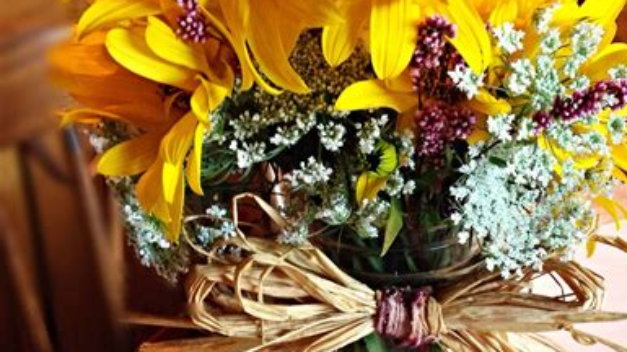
Input: From this vantage point, how far off is the spot at pixel 360,171 (cm)?
Output: 48.8
Input: Camera distance of the tied knot near 407,316 (cm)?
Output: 52.8
Input: Estimate depth: the raffia ribbon. (Unit: cm)
Output: 53.6
Input: If I'm looking through this camera, how far away is the bouquet of flowers (cm)?
Output: 47.5
Input: Give me the range from the camera to the spot at pixel 328,12. (Unit: cm)
Output: 45.1
Input: i need the depth for the spot at pixel 372,18
(Unit: cm)
Output: 45.5
Input: Length of the straight line joining the tied knot near 407,316 and the raffia ribbon near 456,316 (cm)?
Output: 1.9
